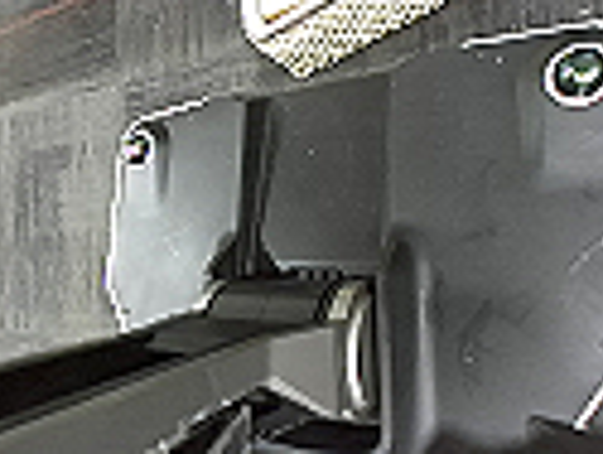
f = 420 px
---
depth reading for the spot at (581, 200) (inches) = 14
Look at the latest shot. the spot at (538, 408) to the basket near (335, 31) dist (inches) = 21
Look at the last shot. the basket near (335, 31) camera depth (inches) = 25
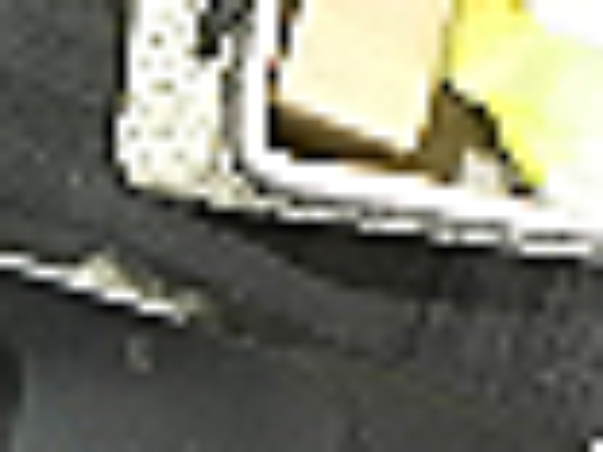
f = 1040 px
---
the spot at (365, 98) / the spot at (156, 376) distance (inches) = 8
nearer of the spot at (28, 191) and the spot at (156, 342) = spot at (156, 342)
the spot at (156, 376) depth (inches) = 14
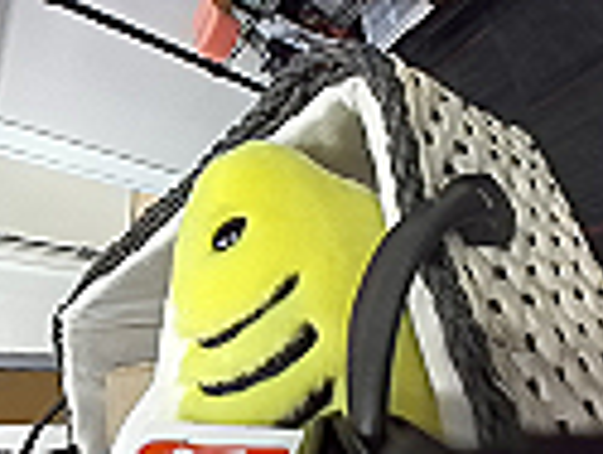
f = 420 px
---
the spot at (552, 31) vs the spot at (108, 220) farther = spot at (108, 220)
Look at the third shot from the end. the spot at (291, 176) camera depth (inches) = 21
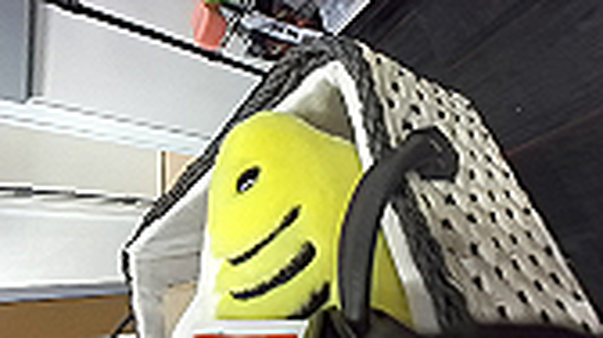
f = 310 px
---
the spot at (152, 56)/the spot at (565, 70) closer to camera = spot at (565, 70)
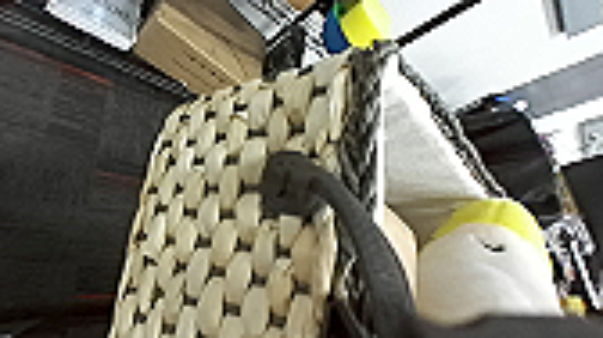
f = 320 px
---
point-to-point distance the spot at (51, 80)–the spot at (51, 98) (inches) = 2
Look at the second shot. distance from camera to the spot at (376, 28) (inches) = 21
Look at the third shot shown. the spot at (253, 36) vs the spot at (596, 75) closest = spot at (596, 75)
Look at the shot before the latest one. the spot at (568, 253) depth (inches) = 28
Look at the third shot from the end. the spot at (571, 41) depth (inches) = 37
